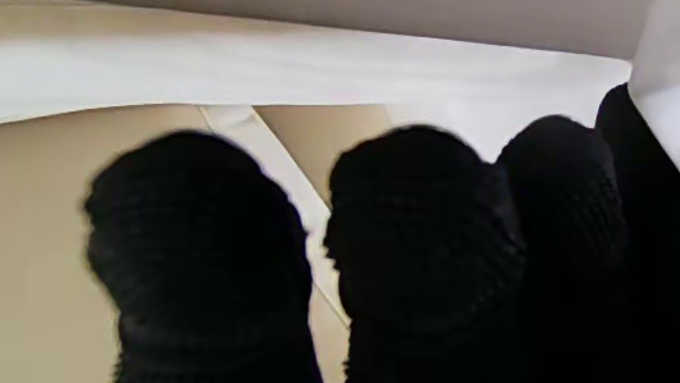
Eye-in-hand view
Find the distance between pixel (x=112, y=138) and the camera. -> I'd say 0.443 metres.
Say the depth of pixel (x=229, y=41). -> I'd estimate 0.497 metres.
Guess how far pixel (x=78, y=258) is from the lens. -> Roughly 0.410 metres.
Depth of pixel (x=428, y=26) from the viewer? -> The depth is 0.551 metres.
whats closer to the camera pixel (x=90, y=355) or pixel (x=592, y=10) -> Pixel (x=90, y=355) is nearer the lens.
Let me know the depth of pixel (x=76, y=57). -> Pixel (x=76, y=57) sits about 0.458 metres away.
